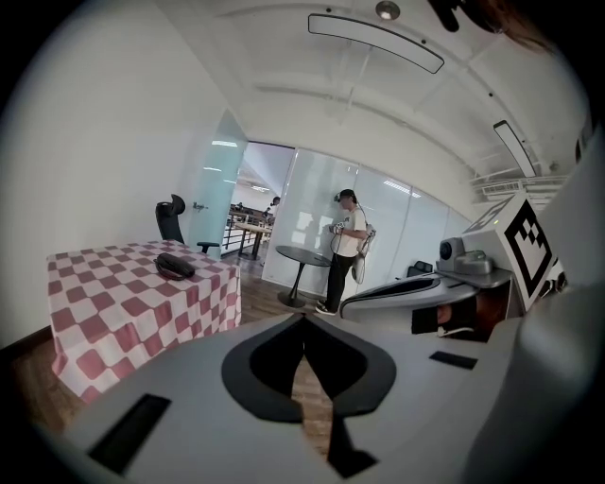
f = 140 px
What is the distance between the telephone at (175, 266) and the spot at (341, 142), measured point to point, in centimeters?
roughly 271.6 centimeters
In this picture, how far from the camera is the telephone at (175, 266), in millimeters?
roughly 471 millimeters
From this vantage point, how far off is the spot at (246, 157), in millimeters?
roughly 2495 millimeters
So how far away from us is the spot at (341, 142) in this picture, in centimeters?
roughly 209.1 centimeters
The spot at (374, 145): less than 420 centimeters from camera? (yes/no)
yes
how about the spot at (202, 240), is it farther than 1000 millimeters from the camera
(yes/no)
yes
